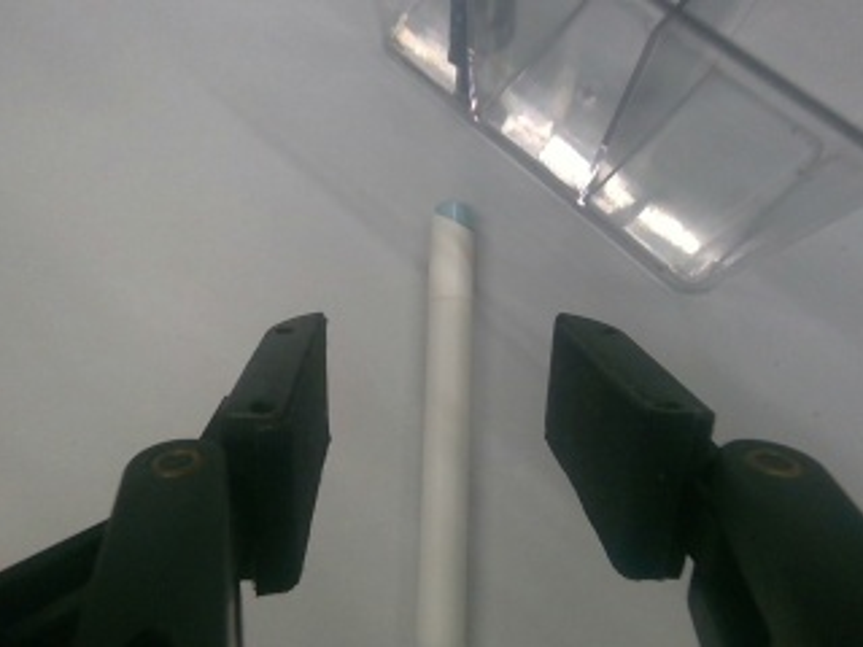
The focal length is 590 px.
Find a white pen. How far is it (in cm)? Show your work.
Position in the image: (449, 405)
Opposite edges: (425, 424), (471, 425)
Span in the image = √((471 − 425)² + (425 − 424)²) = 46 px
True span ≈ 1.2 cm
Depth = focal length × true span ÷ span in the image = 590 × 1.2 ÷ 46 = 15.4 cm
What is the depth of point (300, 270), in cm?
18.1
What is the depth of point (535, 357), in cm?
16.5
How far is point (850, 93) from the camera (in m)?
0.161
